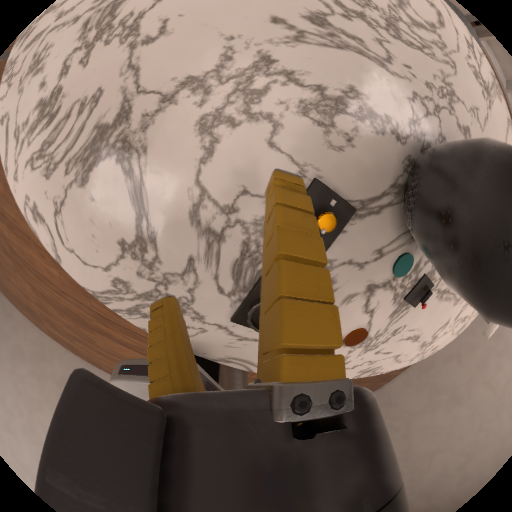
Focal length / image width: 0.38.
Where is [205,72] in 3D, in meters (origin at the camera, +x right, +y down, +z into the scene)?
(-0.076, -0.275, 0.194)

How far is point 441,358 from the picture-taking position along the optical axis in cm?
218.9

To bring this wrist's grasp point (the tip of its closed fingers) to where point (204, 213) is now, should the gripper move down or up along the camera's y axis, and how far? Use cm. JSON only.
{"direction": "up", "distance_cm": 8.8}

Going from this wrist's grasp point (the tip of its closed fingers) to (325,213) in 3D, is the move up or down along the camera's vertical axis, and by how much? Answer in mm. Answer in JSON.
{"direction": "up", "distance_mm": 84}

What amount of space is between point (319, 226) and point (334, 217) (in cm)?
2.9

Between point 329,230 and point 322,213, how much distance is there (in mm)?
31

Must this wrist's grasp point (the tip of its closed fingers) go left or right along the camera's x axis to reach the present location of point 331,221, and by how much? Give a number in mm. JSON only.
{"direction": "right", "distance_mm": 124}

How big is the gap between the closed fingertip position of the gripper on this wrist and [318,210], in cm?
22.0

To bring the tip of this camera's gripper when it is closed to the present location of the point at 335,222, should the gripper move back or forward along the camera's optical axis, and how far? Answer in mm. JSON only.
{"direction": "forward", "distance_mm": 152}

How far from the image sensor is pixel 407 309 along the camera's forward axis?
0.479 metres

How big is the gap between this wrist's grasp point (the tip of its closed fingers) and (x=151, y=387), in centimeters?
9.5

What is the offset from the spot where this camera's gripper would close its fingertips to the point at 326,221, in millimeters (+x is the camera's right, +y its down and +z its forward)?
(115, -73, 150)

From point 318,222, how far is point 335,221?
2.9 cm

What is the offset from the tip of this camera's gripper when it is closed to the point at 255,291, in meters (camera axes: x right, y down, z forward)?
(0.003, 0.051, 0.239)

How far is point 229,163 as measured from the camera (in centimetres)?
27.2

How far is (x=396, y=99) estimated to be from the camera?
0.207 metres

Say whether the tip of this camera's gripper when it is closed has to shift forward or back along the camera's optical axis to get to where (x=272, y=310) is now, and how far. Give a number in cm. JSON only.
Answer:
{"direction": "back", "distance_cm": 9.1}

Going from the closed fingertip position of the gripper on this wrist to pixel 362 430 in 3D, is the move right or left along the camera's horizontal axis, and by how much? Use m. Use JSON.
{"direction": "right", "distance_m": 0.027}

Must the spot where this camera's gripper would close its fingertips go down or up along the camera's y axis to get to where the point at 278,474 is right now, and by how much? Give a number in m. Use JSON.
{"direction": "down", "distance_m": 0.018}

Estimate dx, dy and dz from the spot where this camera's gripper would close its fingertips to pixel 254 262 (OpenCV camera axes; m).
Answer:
(0.001, -0.007, 0.220)
